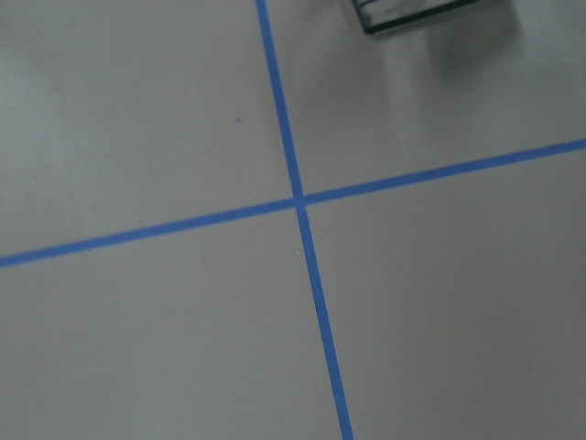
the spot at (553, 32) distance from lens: 43.2 cm
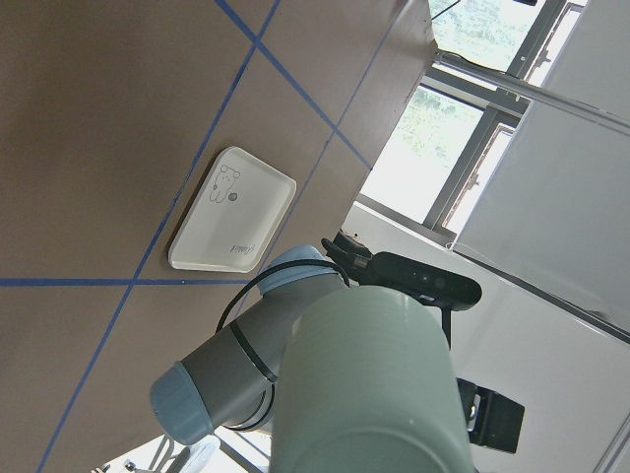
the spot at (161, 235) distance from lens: 69.6 cm
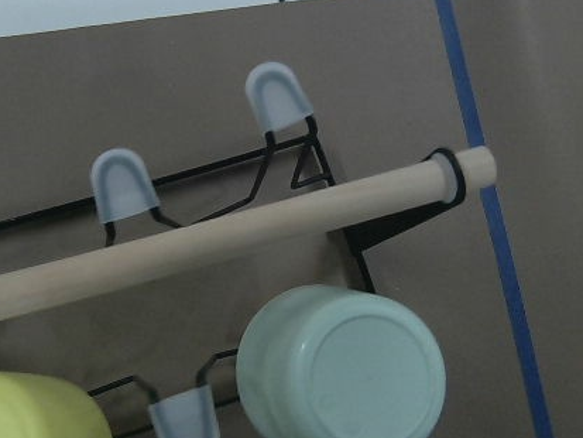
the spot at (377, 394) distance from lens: 22.8 cm
